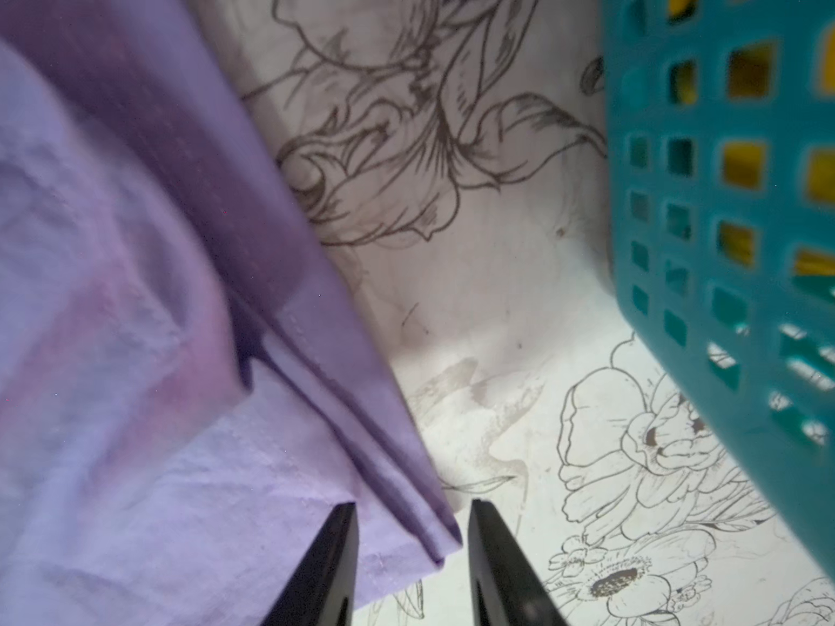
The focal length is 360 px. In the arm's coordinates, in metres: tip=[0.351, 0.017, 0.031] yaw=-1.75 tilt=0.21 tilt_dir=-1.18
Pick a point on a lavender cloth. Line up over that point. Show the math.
Lavender cloth: pixel (71, 541)
Where the gripper would land: (404, 462)
Offset right in the image ≈ -0.090 m
Offset up in the image ≈ -0.004 m
Image right, in the arm's axes = (cos(yaw), sin(yaw)) = (cos(-1.75), sin(-1.75)) = (-0.178, -0.984)
Image up, in the arm's axes = (-sin(yaw), cos(yaw)) = (0.984, -0.178)
Move = offset right · image right + offset up · image up = -0.090 · (-0.178, -0.984) + (-0.004) · (0.984, -0.178) = (0.012, 0.089) m
New position = tip + move = (0.351, 0.017) + (0.012, 0.089) = (0.363, 0.106) m
Length of the move = √(0.012² + 0.089²) = 0.090 m
Lined up already (within 0.02 m)? 0.090 ≥ 0.02, so no
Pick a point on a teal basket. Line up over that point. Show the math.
Teal basket: pixel (776, 152)
Where the gripper would land: (404, 462)
Offset right in the image ≈ 0.039 m
Offset up in the image ≈ 0.083 m
Image right, in the arm's axes = (cos(yaw), sin(yaw)) = (cos(-1.75), sin(-1.75)) = (-0.178, -0.984)
Image up, in the arm's axes = (-sin(yaw), cos(yaw)) = (0.984, -0.178)
Move = offset right · image right + offset up · image up = 0.039 · (-0.178, -0.984) + 0.083 · (0.984, -0.178) = (0.075, -0.053) m
New position = tip + move = (0.351, 0.017) + (0.075, -0.053) = (0.426, -0.036) m
Length of the move = √(0.075² + (-0.053)²) = 0.092 m
Lined up already (within 0.02 m)? 0.092 ≥ 0.02, so no
